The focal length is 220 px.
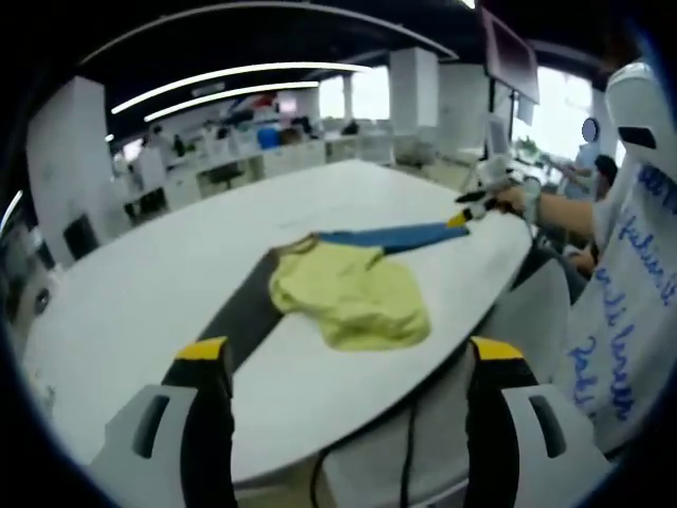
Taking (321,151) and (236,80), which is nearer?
(321,151)

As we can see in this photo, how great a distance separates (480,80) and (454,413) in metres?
5.306

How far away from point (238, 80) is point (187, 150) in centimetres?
211.3

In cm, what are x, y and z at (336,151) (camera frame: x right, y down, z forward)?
(-13.9, -126.2, 277.2)

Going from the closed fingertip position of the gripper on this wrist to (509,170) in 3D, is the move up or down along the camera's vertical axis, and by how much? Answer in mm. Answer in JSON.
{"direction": "up", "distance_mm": 219}

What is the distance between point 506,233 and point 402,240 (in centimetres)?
37.9

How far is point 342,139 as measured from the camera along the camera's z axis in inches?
104.96

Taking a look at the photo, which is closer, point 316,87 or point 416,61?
point 416,61

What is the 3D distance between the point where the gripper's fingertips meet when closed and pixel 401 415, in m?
0.218

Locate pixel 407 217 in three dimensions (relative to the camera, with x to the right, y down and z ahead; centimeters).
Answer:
(19.3, -9.8, 70.1)

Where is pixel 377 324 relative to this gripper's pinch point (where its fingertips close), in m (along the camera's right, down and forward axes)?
(0.050, 0.072, 0.221)

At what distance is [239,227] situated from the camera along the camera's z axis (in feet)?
2.267

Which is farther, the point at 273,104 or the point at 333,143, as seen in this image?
the point at 273,104

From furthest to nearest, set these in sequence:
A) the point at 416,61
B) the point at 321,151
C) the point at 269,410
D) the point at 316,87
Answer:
the point at 316,87 → the point at 416,61 → the point at 321,151 → the point at 269,410

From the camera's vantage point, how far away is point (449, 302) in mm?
402

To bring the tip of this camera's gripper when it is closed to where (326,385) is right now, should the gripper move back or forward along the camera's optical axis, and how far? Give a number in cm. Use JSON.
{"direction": "forward", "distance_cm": 15.5}

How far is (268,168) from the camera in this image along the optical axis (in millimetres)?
2301

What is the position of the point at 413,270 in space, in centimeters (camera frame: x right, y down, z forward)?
(14.7, 5.0, 48.9)

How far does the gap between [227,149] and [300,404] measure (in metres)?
2.498

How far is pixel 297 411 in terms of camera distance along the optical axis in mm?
243

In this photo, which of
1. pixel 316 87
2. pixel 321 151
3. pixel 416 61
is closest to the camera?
pixel 321 151

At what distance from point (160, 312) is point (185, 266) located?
0.178m

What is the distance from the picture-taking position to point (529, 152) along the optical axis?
2.299 metres

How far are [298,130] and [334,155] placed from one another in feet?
1.982

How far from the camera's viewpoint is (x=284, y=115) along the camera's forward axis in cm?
460.5

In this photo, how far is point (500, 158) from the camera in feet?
1.230

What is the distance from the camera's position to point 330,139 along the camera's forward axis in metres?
2.616
